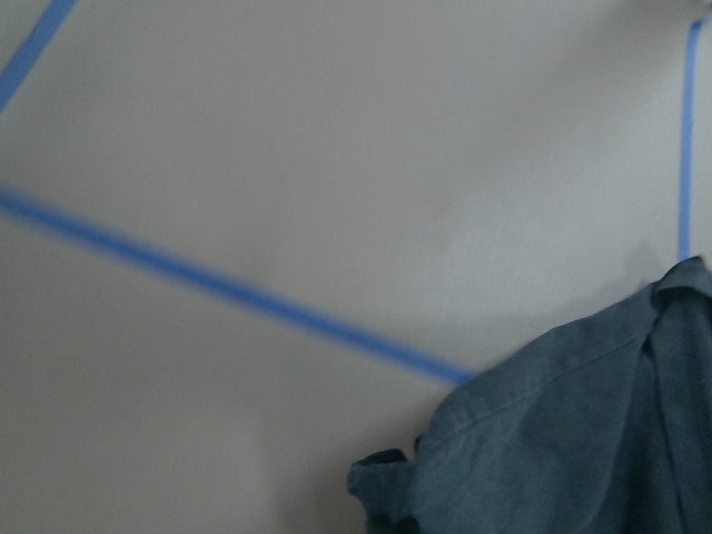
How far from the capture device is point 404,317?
273mm

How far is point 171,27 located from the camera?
0.939ft

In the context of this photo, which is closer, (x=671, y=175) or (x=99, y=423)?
(x=99, y=423)

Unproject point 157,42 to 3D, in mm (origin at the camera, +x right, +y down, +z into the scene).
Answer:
(-108, -123, 280)

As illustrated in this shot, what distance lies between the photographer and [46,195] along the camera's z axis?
0.783 ft

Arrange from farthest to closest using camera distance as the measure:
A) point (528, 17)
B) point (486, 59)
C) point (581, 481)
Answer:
point (528, 17), point (486, 59), point (581, 481)

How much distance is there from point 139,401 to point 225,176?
4.61 inches

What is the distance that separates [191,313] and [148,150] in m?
0.087

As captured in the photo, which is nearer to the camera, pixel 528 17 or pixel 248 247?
pixel 248 247

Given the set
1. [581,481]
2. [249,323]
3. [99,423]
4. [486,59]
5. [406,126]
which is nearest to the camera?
[99,423]

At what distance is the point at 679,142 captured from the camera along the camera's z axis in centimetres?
38.8

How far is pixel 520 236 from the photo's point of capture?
308 mm

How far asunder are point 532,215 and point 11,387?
28.2 centimetres

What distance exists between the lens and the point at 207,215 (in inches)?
10.19

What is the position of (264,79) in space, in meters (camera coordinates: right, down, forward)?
(-0.052, -0.108, 0.294)

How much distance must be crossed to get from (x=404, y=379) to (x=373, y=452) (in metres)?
0.038

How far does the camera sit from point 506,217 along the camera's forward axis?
0.311 m

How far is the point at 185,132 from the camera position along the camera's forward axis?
0.269 meters

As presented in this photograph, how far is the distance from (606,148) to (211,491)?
1.074ft

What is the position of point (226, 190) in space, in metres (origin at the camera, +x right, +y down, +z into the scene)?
(-0.067, -0.041, 0.266)

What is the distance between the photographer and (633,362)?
0.298 m

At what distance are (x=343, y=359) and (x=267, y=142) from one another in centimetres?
12.4

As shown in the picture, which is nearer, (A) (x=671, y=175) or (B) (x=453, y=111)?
(B) (x=453, y=111)
